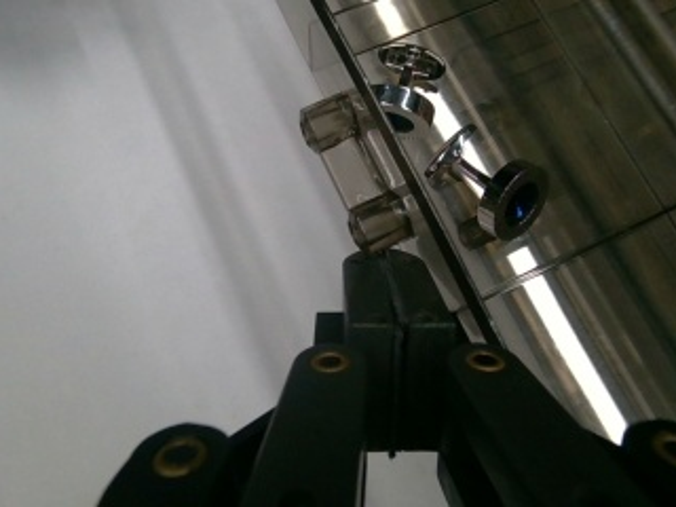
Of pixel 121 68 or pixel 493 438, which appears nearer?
pixel 493 438

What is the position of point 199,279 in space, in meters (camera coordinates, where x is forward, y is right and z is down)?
(0.178, -0.053, 0.010)

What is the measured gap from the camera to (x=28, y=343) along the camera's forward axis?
0.170 metres

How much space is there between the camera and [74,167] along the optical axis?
186mm

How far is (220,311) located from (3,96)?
0.131 metres

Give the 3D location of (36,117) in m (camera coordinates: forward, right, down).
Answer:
(0.190, -0.125, -0.057)

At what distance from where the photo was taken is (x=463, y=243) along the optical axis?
181mm

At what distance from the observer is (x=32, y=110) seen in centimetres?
19.1

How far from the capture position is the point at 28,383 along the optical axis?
167 mm

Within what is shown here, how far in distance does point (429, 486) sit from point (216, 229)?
12.5 centimetres

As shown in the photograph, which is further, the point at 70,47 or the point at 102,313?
the point at 70,47

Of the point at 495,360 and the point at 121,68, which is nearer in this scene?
the point at 495,360

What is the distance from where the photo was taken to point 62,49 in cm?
19.8

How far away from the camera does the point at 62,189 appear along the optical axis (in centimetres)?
18.4

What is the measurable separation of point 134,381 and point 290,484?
0.141 metres

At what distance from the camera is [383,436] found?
0.258 ft

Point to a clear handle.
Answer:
[353,159]
